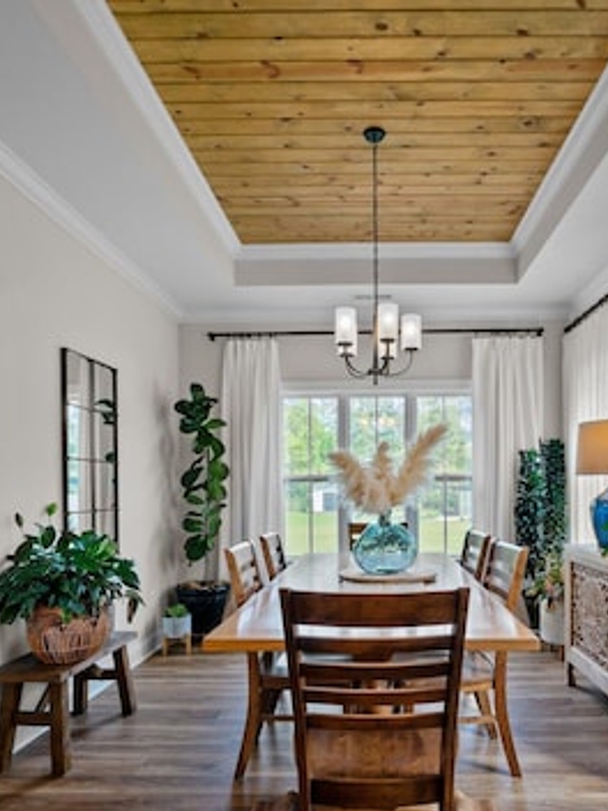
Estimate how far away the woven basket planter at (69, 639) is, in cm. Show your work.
Endpoints: (26, 629), (112, 629)
Physical span ~ 36.6 cm
Span in the image = 112 - 26 = 86 px
Focal length ~ 700 px
Depth = focal length * physical span / span in the image = 700 * 36.6 / 86 = 297.9 cm
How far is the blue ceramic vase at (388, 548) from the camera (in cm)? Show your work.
Endpoints: (351, 549), (417, 549)
Physical span ~ 27.8 cm
Span in the image = 417 - 351 = 66 px
Depth = focal length * physical span / span in the image = 700 * 27.8 / 66 = 294.8 cm
